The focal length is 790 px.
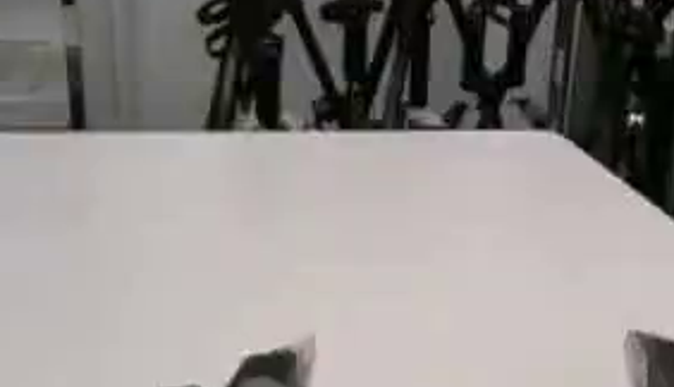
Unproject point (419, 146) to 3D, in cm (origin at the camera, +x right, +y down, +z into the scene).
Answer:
(7.7, -4.2, 72.0)

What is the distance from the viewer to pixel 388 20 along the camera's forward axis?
4.288 feet

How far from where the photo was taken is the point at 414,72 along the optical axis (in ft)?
4.401

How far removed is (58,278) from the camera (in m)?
0.463

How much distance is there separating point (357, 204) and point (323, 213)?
0.029 metres

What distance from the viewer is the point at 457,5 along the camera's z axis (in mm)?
1335

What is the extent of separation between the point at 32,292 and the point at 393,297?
19.1 cm

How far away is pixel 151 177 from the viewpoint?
63.0 centimetres

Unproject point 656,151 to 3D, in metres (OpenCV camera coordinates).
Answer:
(0.589, -0.077, 1.393)

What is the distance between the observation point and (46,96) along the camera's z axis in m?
1.111

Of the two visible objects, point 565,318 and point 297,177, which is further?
point 297,177

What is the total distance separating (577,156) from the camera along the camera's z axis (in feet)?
2.288

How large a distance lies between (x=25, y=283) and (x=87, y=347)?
8.6 cm

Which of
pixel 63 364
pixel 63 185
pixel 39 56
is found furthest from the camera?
pixel 39 56

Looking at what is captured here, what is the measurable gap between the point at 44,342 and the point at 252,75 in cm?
81.1

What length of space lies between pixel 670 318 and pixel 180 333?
25.8 cm

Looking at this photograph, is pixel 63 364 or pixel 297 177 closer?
pixel 63 364

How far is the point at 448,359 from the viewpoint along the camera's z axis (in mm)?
379

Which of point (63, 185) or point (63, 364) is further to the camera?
point (63, 185)

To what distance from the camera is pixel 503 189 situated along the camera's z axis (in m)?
0.608

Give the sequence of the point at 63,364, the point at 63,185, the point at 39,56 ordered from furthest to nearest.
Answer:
1. the point at 39,56
2. the point at 63,185
3. the point at 63,364

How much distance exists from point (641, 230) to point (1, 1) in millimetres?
1221

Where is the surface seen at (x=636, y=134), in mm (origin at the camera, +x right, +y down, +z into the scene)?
(500, -98, 1262)
